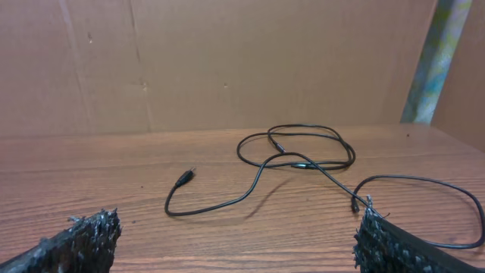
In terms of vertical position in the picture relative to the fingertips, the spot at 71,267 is further down.
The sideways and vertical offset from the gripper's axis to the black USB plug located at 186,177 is 10 centimetres left and 18 centimetres down.
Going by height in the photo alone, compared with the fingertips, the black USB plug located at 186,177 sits higher.
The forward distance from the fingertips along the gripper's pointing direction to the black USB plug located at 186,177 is 29 centimetres.
